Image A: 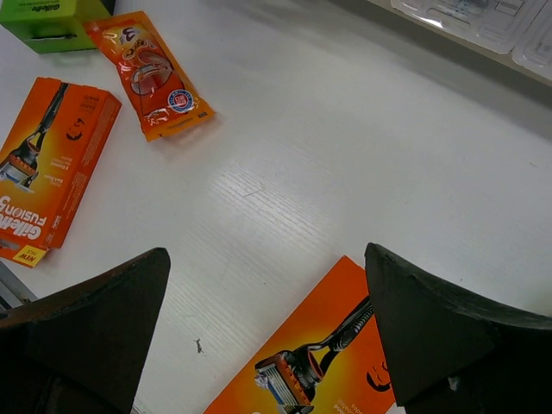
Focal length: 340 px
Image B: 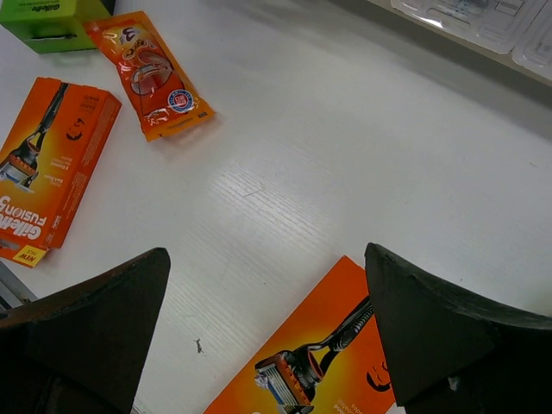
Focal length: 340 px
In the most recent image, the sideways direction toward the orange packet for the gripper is left.
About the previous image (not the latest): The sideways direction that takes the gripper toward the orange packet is left.
